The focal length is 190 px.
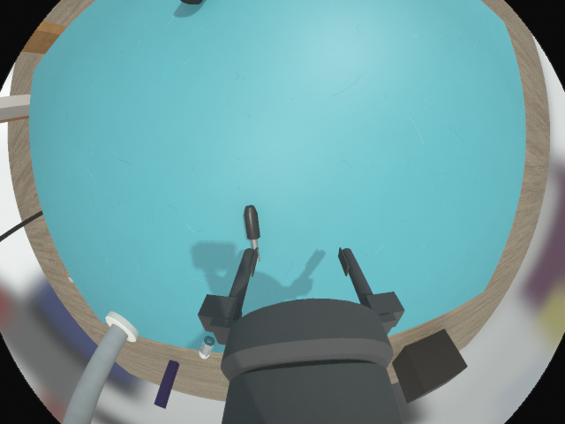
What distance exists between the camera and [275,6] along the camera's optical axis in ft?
0.346

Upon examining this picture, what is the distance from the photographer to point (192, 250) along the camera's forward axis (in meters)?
0.197

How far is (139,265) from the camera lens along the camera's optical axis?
0.682 feet

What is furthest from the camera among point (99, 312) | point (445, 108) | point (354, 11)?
point (99, 312)

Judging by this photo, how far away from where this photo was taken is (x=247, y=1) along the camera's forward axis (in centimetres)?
10.1

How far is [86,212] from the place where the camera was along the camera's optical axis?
0.178 metres

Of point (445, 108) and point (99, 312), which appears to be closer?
point (445, 108)

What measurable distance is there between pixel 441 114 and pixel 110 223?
1.418ft

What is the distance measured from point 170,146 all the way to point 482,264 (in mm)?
563

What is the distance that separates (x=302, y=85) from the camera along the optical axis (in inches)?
5.48

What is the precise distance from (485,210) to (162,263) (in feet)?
1.623

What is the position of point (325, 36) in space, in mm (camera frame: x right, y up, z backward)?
(39, 161, -120)

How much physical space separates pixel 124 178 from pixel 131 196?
2.3 cm

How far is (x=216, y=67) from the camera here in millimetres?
130

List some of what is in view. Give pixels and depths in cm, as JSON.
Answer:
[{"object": "plug", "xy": [252, 226], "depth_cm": 17.3}, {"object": "battery", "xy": [207, 346], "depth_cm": 24.5}]

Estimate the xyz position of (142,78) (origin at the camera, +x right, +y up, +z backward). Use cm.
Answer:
(-14.5, 13.9, -12.5)

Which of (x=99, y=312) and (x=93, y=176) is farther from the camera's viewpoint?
(x=99, y=312)

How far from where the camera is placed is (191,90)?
0.137 meters
